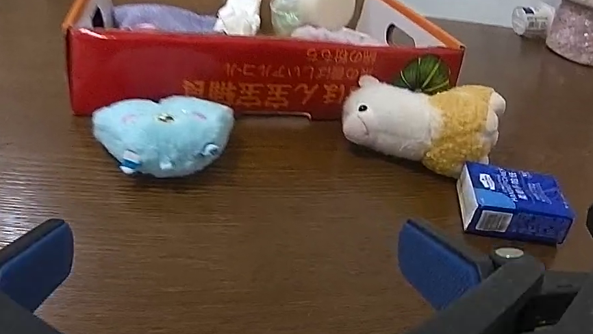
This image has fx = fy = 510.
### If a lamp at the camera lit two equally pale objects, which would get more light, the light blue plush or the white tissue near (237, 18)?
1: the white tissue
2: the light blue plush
2

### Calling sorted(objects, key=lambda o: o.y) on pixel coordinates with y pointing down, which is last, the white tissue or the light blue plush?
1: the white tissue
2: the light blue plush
2

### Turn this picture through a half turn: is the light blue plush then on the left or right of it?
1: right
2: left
1

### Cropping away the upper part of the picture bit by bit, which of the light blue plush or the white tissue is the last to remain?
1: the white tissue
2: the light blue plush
2

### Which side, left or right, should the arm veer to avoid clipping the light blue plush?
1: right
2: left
1

